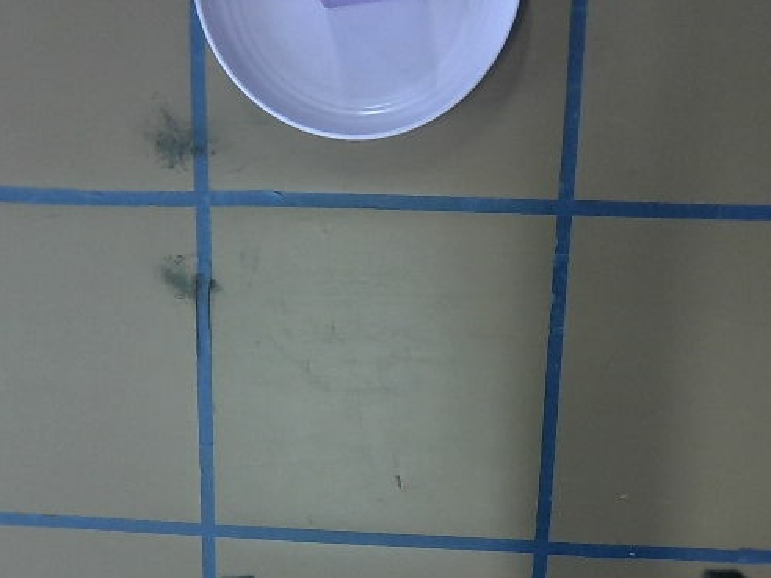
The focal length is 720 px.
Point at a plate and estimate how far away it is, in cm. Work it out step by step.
Pixel: (369, 69)
Edges: (210, 46), (502, 46)
Size in the image = 502 - 210 = 292 px
Real size ≈ 17.7 cm
Depth = focal length * real size / size in the image = 720 * 17.7 / 292 = 43.6 cm
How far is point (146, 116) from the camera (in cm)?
47.8
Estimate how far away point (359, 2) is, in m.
0.448
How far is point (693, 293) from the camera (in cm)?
47.9
